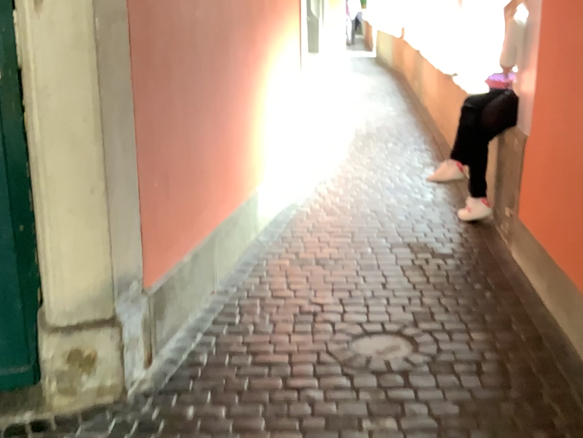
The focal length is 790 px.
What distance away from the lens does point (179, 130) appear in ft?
10.4

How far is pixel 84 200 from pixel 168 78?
70 centimetres

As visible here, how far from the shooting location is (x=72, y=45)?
7.83 feet

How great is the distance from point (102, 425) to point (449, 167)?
9.15ft

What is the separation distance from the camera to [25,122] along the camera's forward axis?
253 cm

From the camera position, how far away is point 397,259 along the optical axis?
4172mm

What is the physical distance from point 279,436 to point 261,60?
2477 millimetres

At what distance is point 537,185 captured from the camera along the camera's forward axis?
12.3ft

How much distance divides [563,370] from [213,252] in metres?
1.63

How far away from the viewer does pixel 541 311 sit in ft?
11.2

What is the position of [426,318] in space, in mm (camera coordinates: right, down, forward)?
(589, 432, 3393)

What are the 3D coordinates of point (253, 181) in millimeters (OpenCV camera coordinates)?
(-208, -206, 4421)

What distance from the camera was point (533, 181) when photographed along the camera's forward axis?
3.82 m

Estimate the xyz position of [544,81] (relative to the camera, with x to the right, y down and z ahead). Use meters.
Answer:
(1.21, -0.65, 3.69)

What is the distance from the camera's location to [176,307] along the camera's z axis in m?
3.18

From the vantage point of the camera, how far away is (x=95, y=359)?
2631 millimetres
